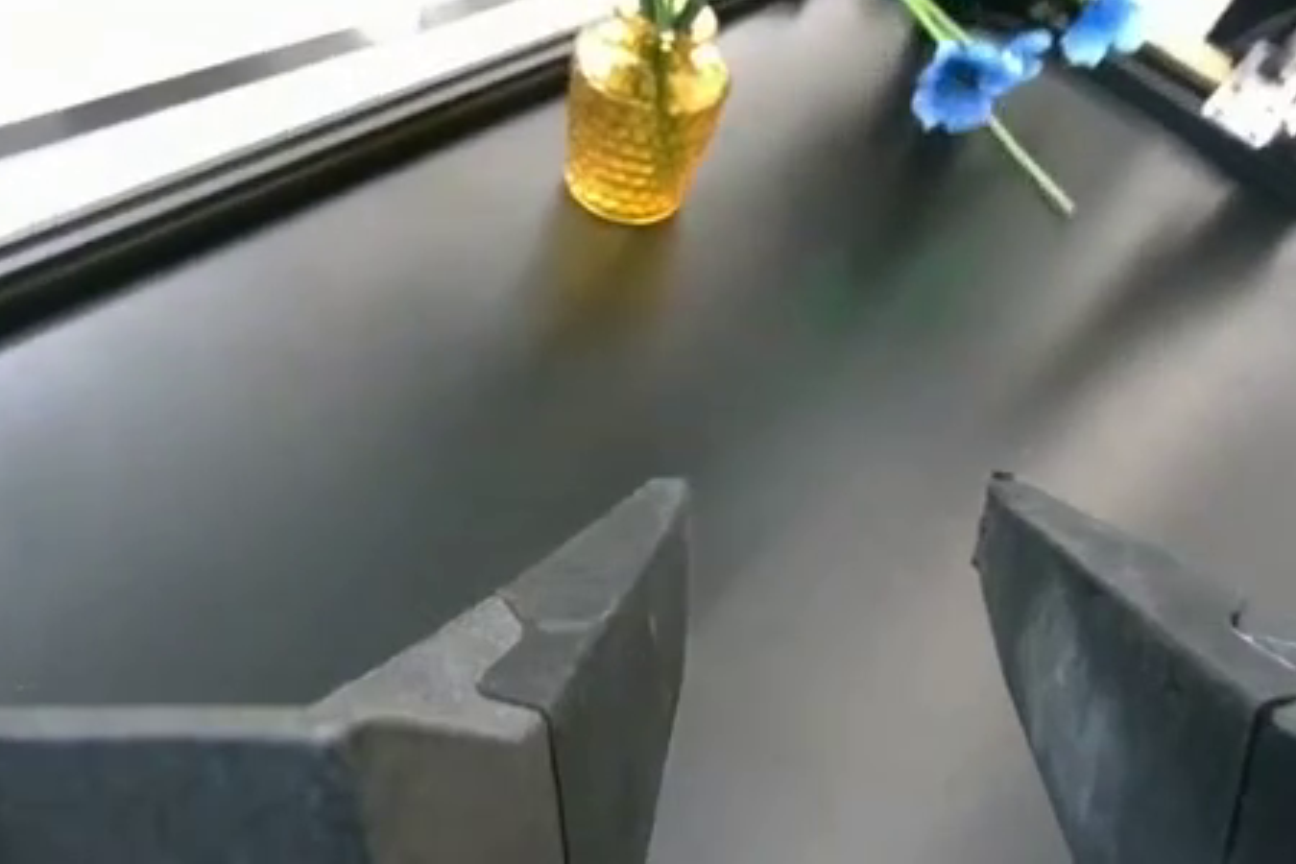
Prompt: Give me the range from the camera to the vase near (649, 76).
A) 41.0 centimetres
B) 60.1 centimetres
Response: A) 41.0 centimetres

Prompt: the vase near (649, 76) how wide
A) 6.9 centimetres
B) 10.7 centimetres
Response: A) 6.9 centimetres

